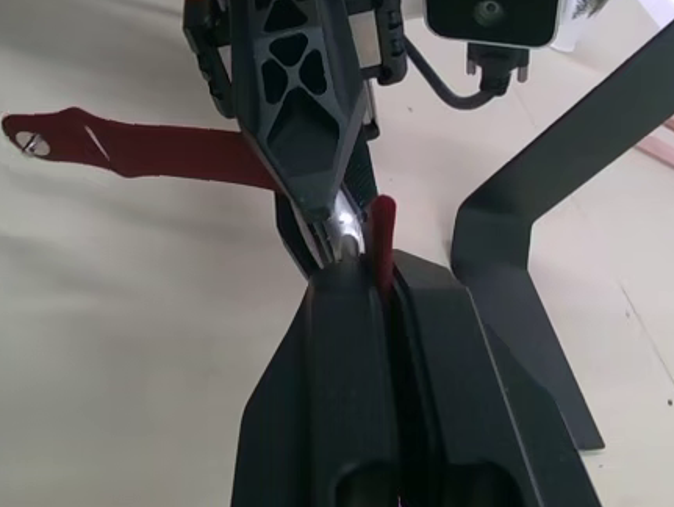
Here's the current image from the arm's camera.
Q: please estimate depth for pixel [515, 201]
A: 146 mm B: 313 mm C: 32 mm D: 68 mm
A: B
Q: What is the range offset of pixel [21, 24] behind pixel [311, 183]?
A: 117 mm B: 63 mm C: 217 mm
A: A
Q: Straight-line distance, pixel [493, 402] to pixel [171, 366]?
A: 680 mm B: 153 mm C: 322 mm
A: B
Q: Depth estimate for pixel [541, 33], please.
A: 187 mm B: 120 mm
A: A
